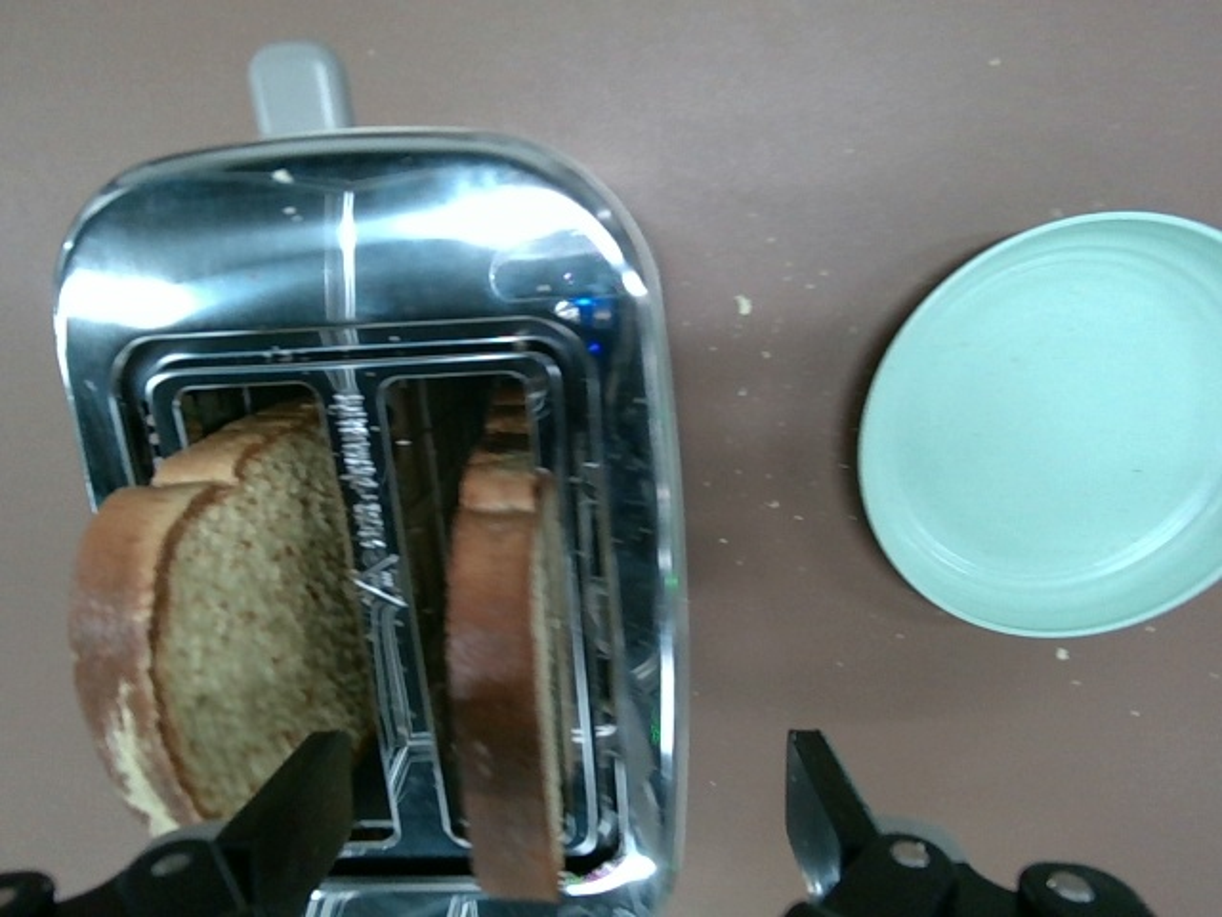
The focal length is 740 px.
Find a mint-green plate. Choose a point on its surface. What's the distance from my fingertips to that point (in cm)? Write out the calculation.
Where the fingertips would meet: pixel (570, 746), depth: about 16.4 cm
Mint-green plate: pixel (1041, 425), depth: about 35.1 cm
Ahead = object depth - fingertip depth = 35.1 - 16.4 = 18.7 cm
Right of the fingertips: about 21.3 cm
Down from the fingertips: about -8.2 cm
Distance = sqrt(ahead^2 + right^2 + down^2) = sqrt(18.7^2 + 21.3^2 + (-8.2)^2) = 29.5 cm
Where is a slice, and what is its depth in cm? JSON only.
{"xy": [218, 635], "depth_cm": 16.8}
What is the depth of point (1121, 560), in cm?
36.3
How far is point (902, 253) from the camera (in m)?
0.336
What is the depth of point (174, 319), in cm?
17.4
